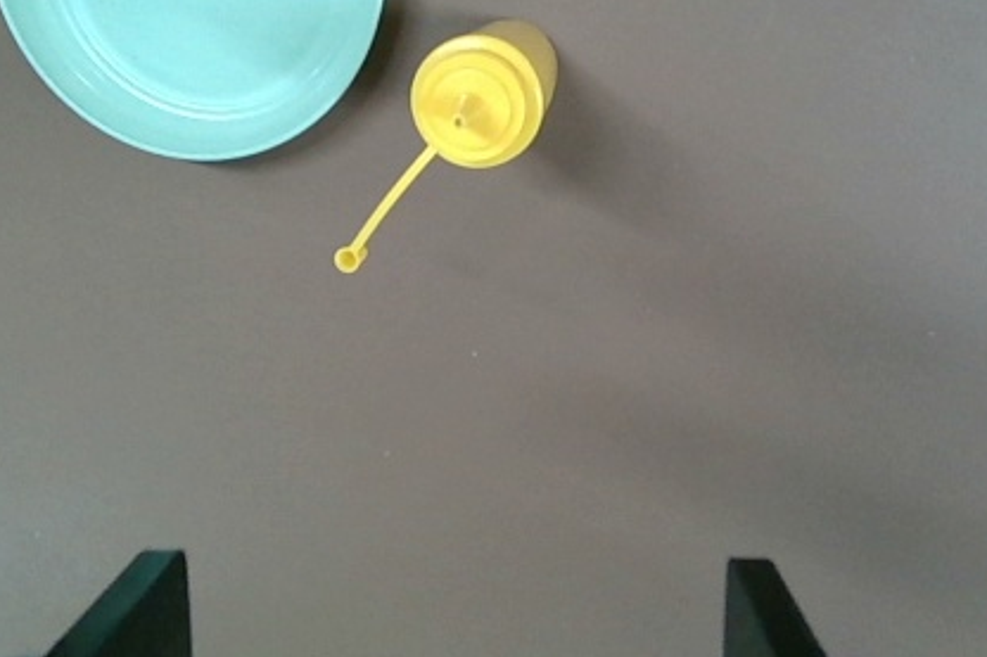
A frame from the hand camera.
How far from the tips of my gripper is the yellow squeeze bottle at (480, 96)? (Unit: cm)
Approximately 19.3 centimetres.
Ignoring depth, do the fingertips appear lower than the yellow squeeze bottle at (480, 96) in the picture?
Yes.
